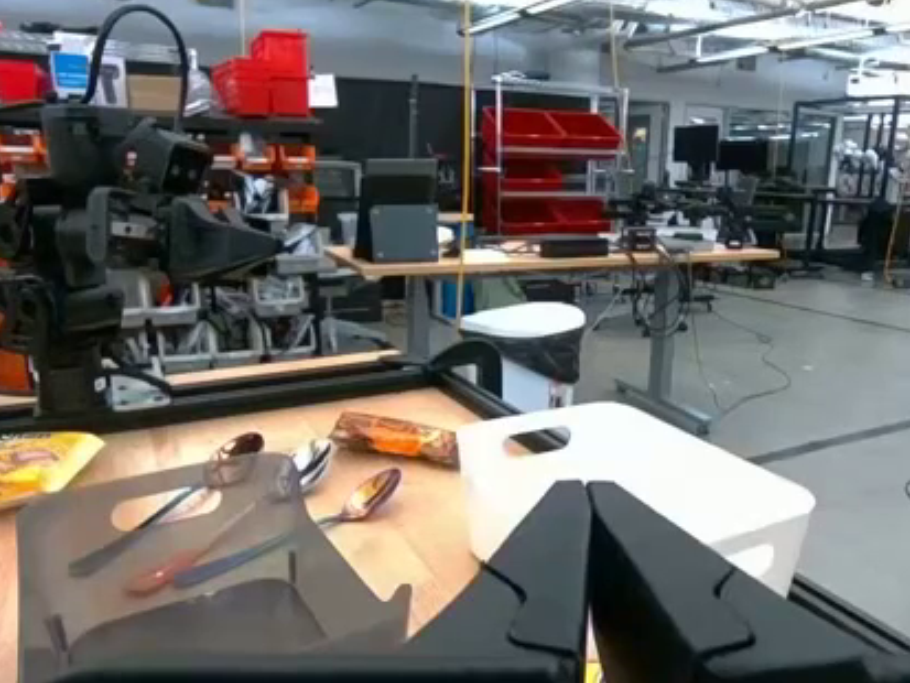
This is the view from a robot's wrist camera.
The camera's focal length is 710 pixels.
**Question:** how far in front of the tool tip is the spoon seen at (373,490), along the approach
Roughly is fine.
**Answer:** about 36 cm

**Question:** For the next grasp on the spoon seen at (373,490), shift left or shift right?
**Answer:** left

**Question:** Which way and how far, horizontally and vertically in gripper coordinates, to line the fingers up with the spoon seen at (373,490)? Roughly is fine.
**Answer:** left: 11 cm, down: 20 cm

